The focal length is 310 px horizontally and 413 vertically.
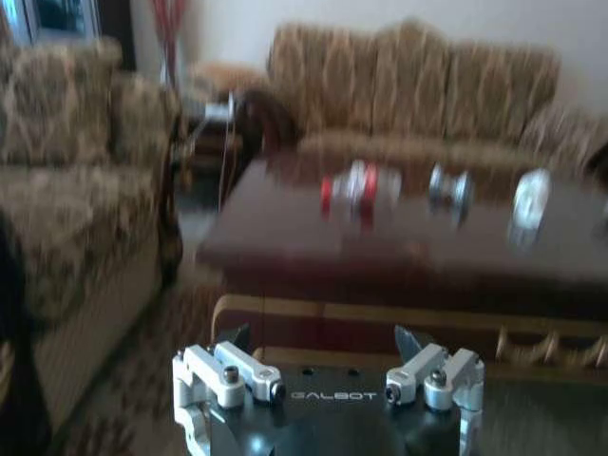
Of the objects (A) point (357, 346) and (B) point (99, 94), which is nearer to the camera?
(A) point (357, 346)

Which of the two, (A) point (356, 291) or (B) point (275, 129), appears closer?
(A) point (356, 291)

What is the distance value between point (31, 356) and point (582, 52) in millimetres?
3613

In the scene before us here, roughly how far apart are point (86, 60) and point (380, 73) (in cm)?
182.2

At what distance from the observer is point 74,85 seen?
1123 millimetres

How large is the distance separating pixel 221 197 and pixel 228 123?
1.113 ft

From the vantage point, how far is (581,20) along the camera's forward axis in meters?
2.452

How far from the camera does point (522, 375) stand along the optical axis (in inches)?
27.76

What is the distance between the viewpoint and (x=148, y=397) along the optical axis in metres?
1.017

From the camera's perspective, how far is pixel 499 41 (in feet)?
8.191

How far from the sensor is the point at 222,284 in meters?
0.615

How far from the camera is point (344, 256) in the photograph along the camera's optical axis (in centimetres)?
59.7

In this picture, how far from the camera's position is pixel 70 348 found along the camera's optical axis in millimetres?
853

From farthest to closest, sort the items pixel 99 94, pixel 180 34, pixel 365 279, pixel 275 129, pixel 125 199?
pixel 180 34
pixel 275 129
pixel 99 94
pixel 125 199
pixel 365 279

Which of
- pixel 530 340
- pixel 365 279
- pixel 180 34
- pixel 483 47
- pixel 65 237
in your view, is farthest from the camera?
pixel 180 34

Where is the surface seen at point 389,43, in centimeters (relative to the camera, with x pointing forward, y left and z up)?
(229.0, -59.5, 102.3)

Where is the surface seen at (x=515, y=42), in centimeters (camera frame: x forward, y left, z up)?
(249.7, -166.4, 112.1)

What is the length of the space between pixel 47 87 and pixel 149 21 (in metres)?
1.708

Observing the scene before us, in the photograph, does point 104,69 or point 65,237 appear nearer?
point 65,237

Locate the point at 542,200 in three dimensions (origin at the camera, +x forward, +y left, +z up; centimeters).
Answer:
(79.3, -60.1, 5.0)

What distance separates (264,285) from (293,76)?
4.909 feet

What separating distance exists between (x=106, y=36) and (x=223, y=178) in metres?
1.203

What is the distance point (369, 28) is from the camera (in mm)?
2494
